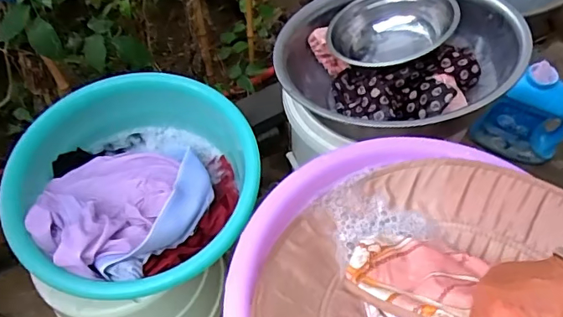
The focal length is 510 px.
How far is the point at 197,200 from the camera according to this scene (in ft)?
2.28

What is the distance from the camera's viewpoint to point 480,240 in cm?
48.9

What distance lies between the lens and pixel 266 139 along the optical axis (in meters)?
1.12

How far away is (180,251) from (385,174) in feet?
0.98

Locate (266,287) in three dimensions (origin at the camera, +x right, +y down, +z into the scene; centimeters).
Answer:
(-1.4, 11.3, 44.4)

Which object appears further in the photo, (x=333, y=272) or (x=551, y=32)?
(x=551, y=32)

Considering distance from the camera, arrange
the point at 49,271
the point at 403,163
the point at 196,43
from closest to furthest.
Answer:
the point at 403,163
the point at 49,271
the point at 196,43

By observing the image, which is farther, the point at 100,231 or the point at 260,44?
the point at 260,44

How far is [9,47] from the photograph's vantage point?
83.0 centimetres

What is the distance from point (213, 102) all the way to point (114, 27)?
1.157 ft

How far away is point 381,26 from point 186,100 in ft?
1.18

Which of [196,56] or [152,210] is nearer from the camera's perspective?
[152,210]

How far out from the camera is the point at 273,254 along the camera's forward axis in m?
0.47

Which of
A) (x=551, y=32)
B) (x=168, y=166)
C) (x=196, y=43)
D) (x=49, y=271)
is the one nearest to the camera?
(x=49, y=271)

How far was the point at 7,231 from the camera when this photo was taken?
628mm

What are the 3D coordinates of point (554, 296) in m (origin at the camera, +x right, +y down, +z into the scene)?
(0.180, 0.091, 0.335)

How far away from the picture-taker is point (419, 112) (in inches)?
28.61

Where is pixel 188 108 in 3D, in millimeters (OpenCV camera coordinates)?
(-147, -78, 797)

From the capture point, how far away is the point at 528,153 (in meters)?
1.13

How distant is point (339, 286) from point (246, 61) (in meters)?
0.87

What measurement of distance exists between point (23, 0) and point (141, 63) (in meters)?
0.29

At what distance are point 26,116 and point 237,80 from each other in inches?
18.16

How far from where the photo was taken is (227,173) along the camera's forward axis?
2.608ft
